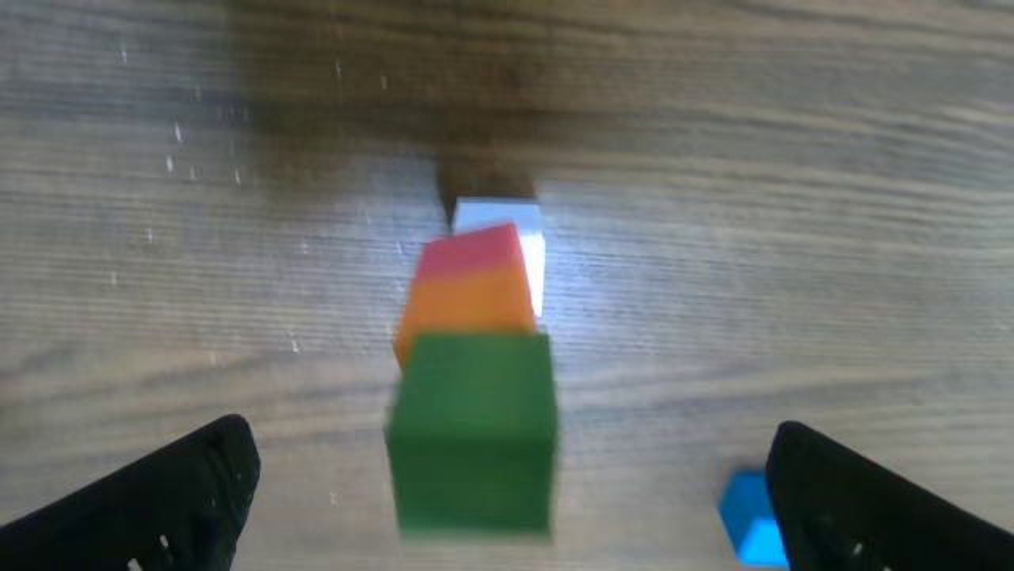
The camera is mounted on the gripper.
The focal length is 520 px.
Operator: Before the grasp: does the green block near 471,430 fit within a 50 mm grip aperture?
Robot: Yes
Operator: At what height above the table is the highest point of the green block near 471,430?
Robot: Around 105 mm
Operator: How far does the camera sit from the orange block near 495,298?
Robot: Around 108 mm
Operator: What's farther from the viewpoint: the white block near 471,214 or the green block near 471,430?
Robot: The white block
